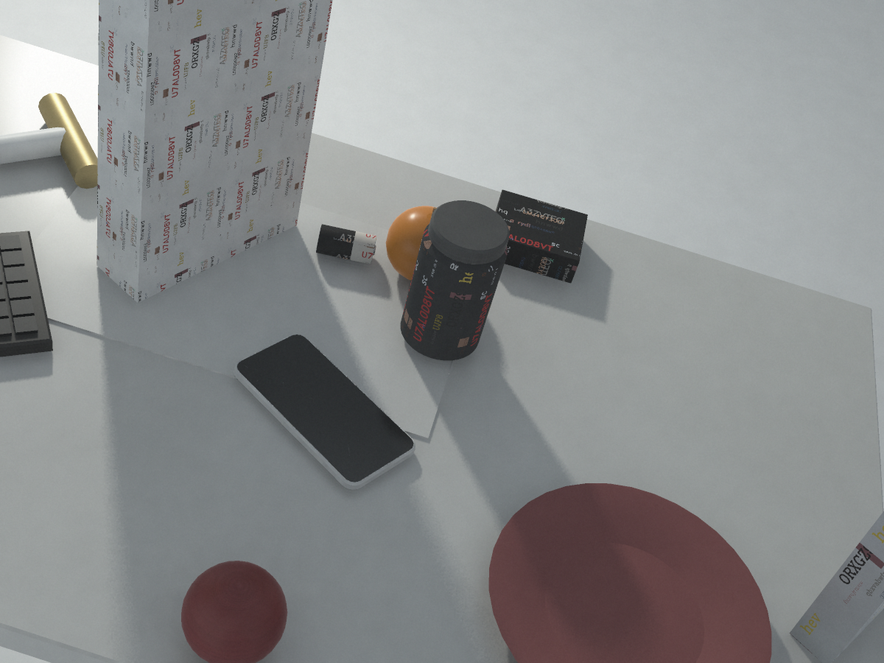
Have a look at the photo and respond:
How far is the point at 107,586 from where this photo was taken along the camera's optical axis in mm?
793

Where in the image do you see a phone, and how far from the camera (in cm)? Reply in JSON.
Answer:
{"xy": [325, 411], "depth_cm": 92.6}

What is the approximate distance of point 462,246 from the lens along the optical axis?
91.5 cm

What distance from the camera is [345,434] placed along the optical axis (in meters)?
0.91

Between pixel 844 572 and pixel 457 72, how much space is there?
1853 mm

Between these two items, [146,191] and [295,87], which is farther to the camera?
[295,87]

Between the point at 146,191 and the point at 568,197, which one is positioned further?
the point at 568,197

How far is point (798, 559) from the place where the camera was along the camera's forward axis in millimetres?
933

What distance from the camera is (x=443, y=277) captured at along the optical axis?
93.4 centimetres

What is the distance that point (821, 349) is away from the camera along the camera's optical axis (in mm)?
1119

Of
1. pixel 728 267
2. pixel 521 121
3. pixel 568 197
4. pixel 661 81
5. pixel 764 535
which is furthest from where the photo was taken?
pixel 661 81

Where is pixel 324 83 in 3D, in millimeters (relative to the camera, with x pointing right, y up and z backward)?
(-235, 495, -2383)

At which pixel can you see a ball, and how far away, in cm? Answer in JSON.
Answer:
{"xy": [233, 613], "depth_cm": 72.8}

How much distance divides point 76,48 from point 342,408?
63.55 inches

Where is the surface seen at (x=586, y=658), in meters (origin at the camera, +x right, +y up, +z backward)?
(0.100, -0.226, -0.825)

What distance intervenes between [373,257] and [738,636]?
0.46 meters

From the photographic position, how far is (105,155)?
90.9 cm

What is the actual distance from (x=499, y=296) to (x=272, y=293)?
206 mm

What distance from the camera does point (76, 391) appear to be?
0.90 metres
